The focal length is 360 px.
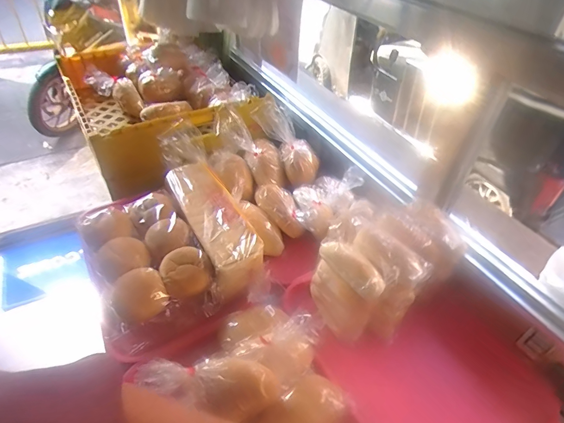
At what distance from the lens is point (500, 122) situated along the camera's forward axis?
56.91 inches

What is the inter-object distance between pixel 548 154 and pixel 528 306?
1131mm

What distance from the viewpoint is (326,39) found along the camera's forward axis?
2472 millimetres

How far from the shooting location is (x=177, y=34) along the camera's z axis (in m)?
1.187

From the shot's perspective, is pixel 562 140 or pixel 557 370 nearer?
pixel 557 370

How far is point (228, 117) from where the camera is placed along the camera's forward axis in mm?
802

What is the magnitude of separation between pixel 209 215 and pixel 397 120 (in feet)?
6.330

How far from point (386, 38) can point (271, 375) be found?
2.081 metres

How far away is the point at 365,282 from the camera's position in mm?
565

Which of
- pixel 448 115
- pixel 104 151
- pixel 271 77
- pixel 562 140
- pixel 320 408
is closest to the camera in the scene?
pixel 320 408

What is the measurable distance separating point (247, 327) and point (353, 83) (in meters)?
2.159

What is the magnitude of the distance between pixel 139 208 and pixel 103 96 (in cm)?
50.0

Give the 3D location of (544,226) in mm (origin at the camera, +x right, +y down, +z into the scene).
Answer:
(1250, 72, 1708)

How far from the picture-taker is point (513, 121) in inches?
55.66

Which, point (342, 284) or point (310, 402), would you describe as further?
point (342, 284)

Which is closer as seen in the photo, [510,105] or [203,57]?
[203,57]

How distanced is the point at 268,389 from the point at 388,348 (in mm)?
296

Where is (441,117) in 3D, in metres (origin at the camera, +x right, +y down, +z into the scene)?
(0.915, -0.542, 2.062)

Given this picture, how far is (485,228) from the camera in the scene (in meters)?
0.755

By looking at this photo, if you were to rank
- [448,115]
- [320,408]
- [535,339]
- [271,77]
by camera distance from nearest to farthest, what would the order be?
[320,408] < [535,339] < [271,77] < [448,115]

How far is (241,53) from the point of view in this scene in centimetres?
129.2

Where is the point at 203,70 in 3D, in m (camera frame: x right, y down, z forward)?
(-0.243, -0.435, 1.103)

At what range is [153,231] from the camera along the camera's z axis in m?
0.664
